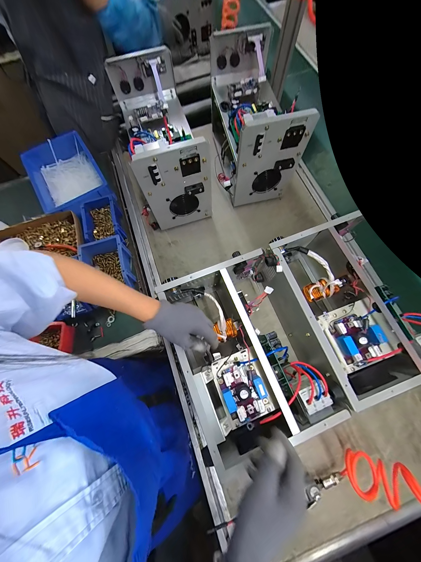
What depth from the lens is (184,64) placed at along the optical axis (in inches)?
35.68

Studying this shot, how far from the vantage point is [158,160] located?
0.42m

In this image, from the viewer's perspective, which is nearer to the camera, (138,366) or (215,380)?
(215,380)

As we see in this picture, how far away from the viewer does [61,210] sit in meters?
0.61

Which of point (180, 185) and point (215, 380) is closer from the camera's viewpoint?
point (215, 380)

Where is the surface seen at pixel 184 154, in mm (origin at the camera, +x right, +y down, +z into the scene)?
(-57, -279, 431)

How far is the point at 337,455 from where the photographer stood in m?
0.48

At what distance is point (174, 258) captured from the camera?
2.088ft

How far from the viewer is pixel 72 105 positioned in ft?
2.09

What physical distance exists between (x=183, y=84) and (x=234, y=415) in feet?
4.32

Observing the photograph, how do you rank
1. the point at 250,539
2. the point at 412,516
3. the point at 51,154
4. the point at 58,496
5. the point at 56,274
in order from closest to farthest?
the point at 58,496
the point at 250,539
the point at 56,274
the point at 412,516
the point at 51,154

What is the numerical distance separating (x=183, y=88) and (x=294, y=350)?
1203 mm

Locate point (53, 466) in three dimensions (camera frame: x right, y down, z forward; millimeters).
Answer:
(-139, 163, 173)

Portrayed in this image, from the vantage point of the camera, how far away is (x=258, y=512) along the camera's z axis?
232 millimetres

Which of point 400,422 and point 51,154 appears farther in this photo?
point 51,154

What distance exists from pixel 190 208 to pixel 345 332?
0.52 m

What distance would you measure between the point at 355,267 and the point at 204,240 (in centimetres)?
43.6

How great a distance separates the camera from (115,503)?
19.9 centimetres

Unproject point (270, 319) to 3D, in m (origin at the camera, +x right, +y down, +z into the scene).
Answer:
(0.178, 0.115, 0.582)

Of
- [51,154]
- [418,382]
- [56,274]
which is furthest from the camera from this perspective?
[51,154]

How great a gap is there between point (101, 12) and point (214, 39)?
1.086ft

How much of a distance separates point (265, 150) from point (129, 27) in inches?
23.66

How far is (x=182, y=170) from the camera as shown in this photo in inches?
18.46
